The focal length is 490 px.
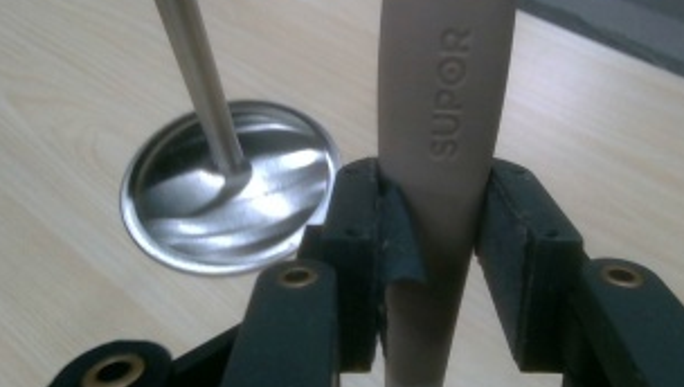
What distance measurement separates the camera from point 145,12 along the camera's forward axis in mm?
456

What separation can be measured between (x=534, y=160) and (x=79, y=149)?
33.1 cm

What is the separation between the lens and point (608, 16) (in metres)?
1.531

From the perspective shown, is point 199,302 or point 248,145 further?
point 248,145

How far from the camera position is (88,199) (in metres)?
0.340

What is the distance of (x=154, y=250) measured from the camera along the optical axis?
0.314 metres

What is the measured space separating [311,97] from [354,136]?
53 mm

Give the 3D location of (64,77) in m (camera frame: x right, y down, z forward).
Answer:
(-0.223, -0.094, 0.407)

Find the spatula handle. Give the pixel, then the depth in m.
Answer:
(446,64), 0.077 m

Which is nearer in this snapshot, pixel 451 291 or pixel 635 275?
pixel 635 275

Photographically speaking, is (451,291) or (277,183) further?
(277,183)

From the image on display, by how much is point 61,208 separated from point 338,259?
12.57 inches

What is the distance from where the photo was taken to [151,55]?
422 millimetres

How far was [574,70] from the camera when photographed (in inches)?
16.14

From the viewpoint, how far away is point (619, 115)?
38.0cm

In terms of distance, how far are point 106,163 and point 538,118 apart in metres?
0.326

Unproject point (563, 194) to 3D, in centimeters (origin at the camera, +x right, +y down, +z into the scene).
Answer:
(15.8, 0.1, 33.7)

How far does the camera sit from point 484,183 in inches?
3.58
